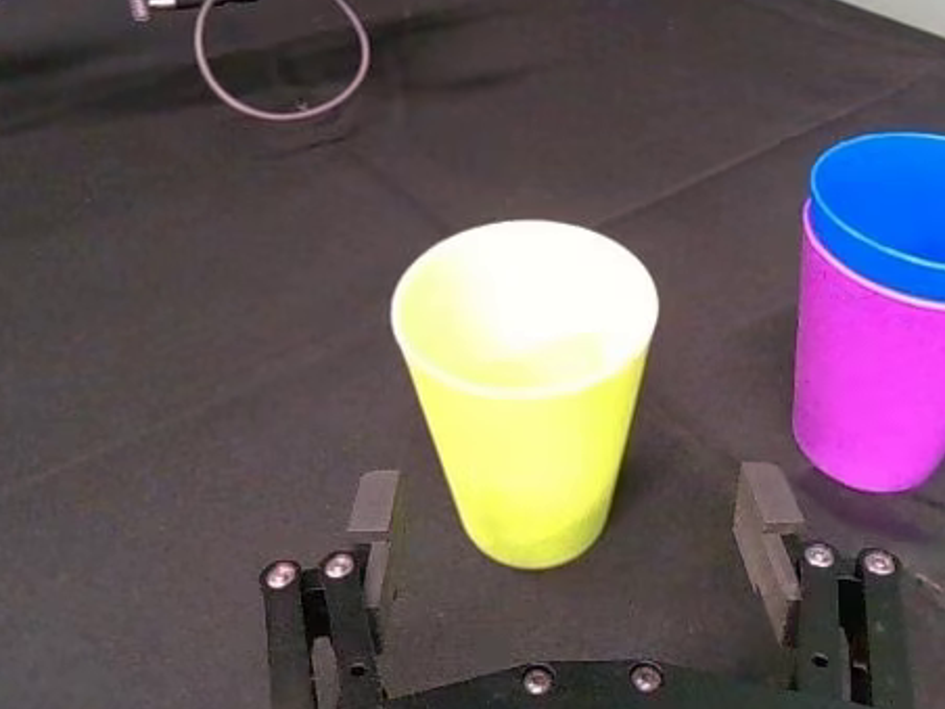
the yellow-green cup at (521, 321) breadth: 55 millimeters.
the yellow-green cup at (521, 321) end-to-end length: 91 millimeters.
